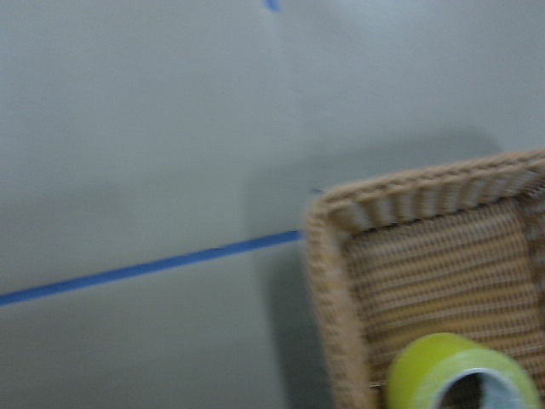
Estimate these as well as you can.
How much distance lies between the point at (x=449, y=355) and the point at (x=258, y=66), point to point?
(a) 0.272 m (b) 0.189 m
(a) 0.272 m
Farther one, the point at (x=449, y=355) or the point at (x=187, y=149)?
(a) the point at (x=449, y=355) (b) the point at (x=187, y=149)
(b) the point at (x=187, y=149)
Could you estimate how far the point at (x=276, y=343) is from the camera?
(a) 0.326 m (b) 1.358 m (c) 0.666 m (d) 2.770 m
(a) 0.326 m
Distance between the point at (x=187, y=149) and the point at (x=25, y=202) please
(a) 0.141 m (b) 0.249 m
(a) 0.141 m
